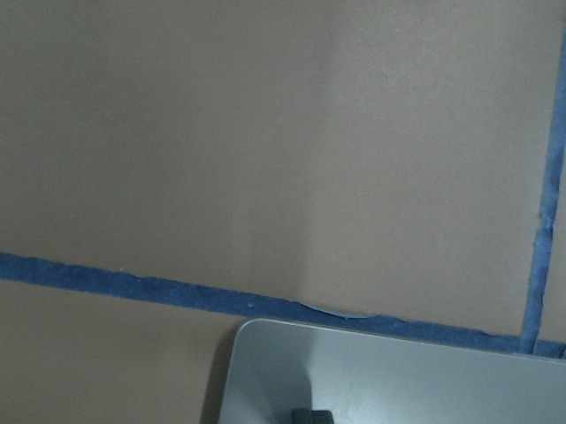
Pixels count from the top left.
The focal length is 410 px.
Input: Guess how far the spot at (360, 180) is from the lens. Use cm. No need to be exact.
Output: From the look of it, the spot at (360, 180) is 18 centimetres from the camera.
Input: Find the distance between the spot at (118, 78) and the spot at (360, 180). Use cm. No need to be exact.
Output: Taking depth into account, the spot at (118, 78) and the spot at (360, 180) are 11 centimetres apart.
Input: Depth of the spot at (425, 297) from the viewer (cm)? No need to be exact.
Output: The camera sees the spot at (425, 297) at a depth of 19 centimetres.
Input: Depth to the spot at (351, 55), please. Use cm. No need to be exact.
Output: The camera is separated from the spot at (351, 55) by 18 centimetres.
